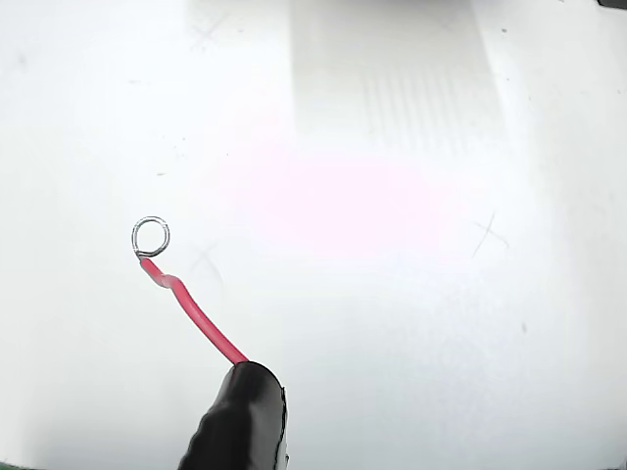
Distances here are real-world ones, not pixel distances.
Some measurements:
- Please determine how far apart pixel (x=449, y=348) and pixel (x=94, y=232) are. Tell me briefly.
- Somewhere around 14.9 centimeters.
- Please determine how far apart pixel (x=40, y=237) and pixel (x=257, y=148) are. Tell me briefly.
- Somewhere around 10.1 centimeters.
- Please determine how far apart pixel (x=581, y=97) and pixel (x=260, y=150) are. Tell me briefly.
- Somewhere around 15.0 centimeters.
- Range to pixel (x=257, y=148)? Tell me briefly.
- Depth: 27.9 centimeters.
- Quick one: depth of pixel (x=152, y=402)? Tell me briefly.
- Somewhere near 23.3 centimeters.
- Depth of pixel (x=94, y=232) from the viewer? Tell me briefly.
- Roughly 26.4 centimeters.
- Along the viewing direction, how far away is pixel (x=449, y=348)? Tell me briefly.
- 24.2 centimeters or so.
